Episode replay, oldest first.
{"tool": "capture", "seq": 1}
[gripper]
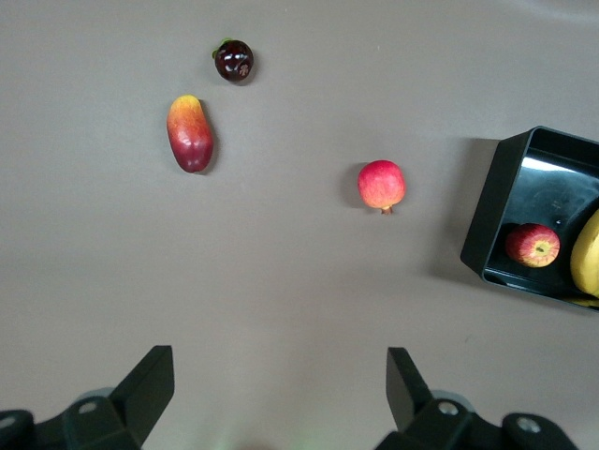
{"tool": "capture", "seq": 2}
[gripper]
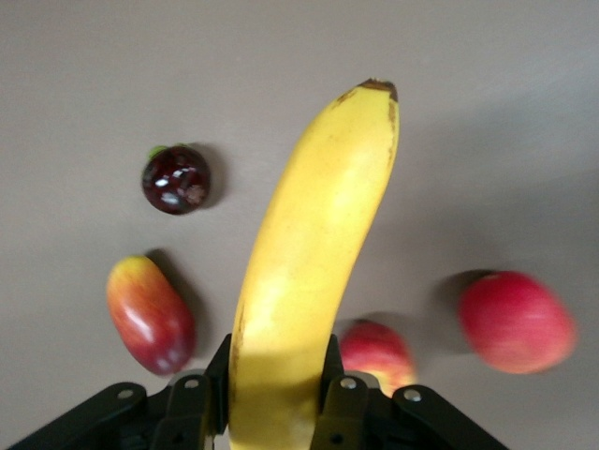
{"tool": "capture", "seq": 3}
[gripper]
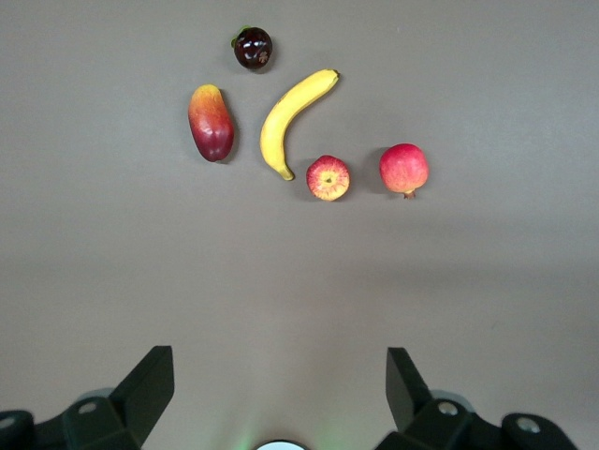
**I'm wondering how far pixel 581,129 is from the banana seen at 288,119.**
488 millimeters

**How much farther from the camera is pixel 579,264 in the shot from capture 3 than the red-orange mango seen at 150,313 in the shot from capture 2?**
309 millimeters

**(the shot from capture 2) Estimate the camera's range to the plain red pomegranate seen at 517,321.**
261 millimeters

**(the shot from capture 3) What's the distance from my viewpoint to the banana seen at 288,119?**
585 millimeters

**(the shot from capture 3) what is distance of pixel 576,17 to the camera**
572 millimeters

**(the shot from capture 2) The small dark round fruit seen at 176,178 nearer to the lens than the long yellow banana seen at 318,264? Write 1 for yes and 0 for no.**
0

